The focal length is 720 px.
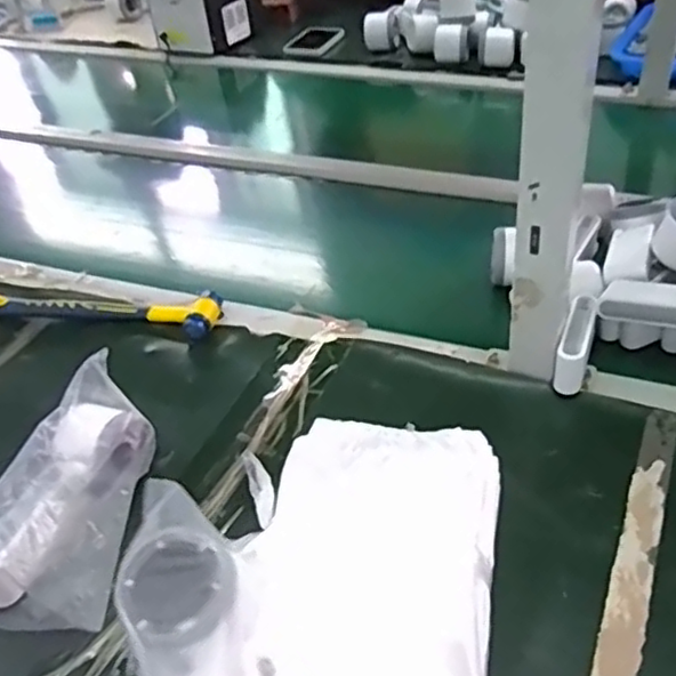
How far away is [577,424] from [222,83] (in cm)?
111.1

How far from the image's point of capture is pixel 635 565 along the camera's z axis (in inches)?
18.18

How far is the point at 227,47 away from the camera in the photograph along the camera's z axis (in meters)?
1.424

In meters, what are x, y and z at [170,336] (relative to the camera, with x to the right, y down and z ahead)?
(-0.162, 0.002, 0.730)

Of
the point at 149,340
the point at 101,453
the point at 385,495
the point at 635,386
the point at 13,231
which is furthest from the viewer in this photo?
the point at 13,231

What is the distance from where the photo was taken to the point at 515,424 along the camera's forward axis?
575mm

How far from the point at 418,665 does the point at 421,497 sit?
0.122 m

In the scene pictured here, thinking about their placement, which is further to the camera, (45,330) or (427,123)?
(427,123)

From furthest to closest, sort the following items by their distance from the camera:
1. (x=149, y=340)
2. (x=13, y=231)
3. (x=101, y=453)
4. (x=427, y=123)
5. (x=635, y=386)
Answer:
(x=427, y=123)
(x=13, y=231)
(x=149, y=340)
(x=635, y=386)
(x=101, y=453)

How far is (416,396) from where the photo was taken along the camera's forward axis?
23.87 inches

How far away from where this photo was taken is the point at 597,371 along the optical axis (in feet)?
2.048

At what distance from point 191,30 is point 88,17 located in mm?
390

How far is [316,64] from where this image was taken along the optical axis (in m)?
1.379

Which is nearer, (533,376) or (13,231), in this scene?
(533,376)

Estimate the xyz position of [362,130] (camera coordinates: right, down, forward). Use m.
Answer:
(0.072, -0.531, 1.977)

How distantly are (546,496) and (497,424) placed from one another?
7.8 cm

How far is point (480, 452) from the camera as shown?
503mm

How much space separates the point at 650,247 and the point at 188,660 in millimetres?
560

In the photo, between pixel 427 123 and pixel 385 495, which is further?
pixel 427 123

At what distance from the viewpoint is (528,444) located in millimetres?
559

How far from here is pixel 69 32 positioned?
159.4cm

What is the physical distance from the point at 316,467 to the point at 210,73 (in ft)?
3.628

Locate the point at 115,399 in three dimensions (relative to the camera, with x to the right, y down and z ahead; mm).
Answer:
(-172, 50, 578)
